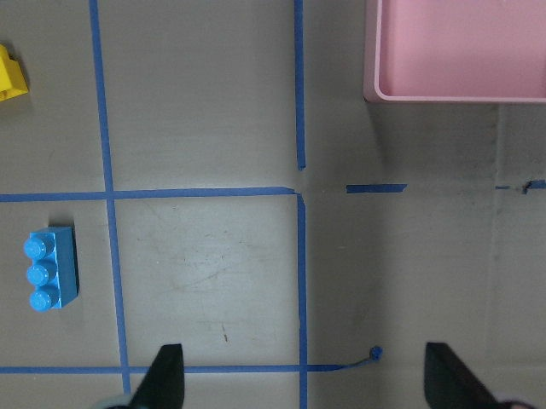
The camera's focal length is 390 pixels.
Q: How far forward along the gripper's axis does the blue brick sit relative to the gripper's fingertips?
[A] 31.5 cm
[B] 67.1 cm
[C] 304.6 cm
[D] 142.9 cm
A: [A]
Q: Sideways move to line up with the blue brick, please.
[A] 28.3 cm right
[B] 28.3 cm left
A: [B]
